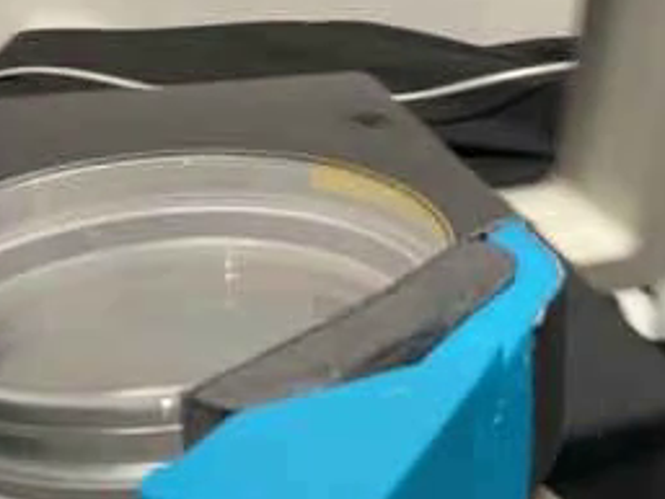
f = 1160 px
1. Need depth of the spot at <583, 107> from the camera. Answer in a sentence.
I'd say 29.5 cm.
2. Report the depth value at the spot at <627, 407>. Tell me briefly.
About 21.2 cm from the camera.
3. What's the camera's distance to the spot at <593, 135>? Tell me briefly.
Roughly 29.4 cm.
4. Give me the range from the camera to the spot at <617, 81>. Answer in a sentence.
The camera is 28.1 cm from the spot at <617, 81>.
